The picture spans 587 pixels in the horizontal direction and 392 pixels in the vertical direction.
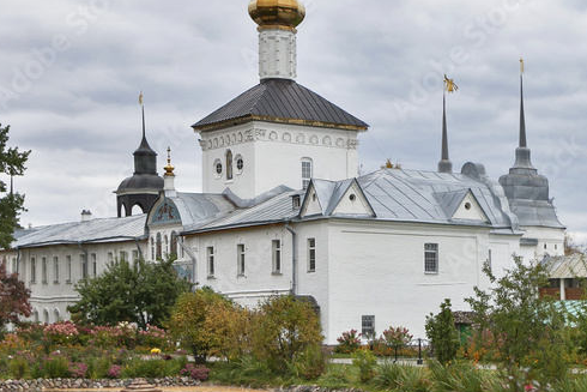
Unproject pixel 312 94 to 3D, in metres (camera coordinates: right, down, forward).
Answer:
(1.04, -5.47, 52.53)

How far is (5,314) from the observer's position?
165 feet

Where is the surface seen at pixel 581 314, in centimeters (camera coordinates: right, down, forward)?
(625, 257, 2044)

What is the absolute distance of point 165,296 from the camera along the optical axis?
130 feet

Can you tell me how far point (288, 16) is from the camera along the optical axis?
167 feet

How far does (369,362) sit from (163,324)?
1236cm

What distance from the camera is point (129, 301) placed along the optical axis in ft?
128

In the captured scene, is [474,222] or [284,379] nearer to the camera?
[284,379]

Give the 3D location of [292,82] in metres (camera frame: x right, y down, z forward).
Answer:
(0.01, -6.08, 52.33)

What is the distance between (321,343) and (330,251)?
582 cm

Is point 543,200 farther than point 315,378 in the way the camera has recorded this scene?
Yes

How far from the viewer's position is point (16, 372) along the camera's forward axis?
3076 cm

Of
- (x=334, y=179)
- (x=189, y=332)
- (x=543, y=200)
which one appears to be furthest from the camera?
(x=543, y=200)

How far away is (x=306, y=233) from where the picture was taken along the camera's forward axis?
4080 centimetres

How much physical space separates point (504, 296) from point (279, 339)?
1121cm

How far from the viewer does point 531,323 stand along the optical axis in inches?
790

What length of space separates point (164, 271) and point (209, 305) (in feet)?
21.1

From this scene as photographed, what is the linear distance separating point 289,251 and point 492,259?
10.4 m

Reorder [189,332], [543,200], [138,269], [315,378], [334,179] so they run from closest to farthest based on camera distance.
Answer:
[315,378] < [189,332] < [138,269] < [334,179] < [543,200]

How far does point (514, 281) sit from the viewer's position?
21693 millimetres

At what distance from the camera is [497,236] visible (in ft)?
151

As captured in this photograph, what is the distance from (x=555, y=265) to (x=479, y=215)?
17703 mm

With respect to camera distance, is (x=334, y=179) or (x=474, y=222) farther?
(x=334, y=179)
